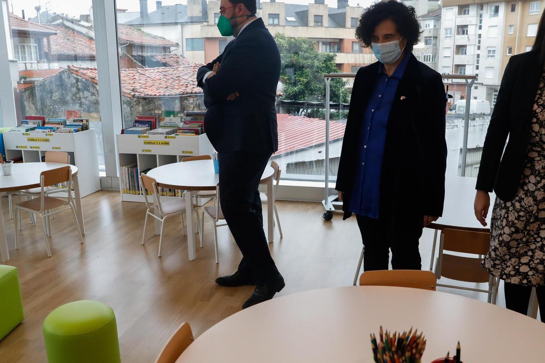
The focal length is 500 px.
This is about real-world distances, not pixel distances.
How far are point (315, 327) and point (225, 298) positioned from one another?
202 cm

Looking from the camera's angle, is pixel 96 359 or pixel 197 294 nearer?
pixel 96 359

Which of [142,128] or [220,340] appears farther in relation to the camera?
[142,128]

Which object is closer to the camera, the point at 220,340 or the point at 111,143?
the point at 220,340

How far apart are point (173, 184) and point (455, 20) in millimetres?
3581

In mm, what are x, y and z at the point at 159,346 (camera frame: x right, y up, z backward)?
(-659, -962, -2924)

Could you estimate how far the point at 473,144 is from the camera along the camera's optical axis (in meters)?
5.59

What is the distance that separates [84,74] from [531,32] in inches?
208

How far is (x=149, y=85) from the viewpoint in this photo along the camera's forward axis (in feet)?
21.1

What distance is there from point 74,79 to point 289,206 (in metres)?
3.30

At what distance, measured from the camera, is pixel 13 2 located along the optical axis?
6528 mm

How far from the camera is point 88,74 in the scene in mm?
6559

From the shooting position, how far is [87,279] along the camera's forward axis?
12.8 ft

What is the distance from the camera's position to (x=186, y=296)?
11.7 ft

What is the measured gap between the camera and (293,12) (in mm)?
5903

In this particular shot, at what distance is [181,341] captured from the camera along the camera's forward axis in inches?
60.7

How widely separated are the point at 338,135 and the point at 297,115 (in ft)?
1.90

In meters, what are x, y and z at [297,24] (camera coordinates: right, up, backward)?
(0.29, 1.85, -5.94)

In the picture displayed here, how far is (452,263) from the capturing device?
289 centimetres

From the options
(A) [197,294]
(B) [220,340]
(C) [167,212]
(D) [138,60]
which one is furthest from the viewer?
(D) [138,60]

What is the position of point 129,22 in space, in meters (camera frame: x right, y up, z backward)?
(-1.77, 1.96, -6.29)

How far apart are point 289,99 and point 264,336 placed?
15.9 feet

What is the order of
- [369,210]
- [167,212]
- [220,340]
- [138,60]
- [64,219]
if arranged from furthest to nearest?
1. [138,60]
2. [64,219]
3. [167,212]
4. [369,210]
5. [220,340]
